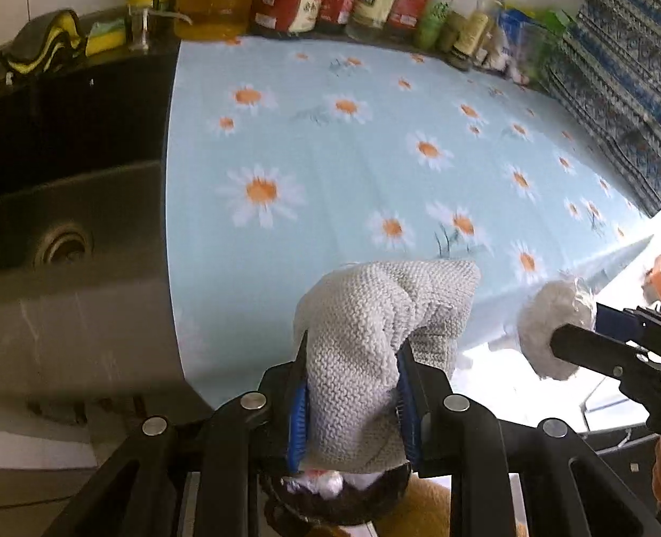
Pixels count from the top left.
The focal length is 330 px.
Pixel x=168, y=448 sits 6.2 centimeters from the camera.
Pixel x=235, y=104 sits 28.7 centimeters from the camera.
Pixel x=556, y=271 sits 28.2 centimeters from the camera.
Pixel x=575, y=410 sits 116.2 centimeters from the camera.
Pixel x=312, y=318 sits 10.3 centimeters from the camera.
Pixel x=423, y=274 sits 11.2 centimeters from the camera.
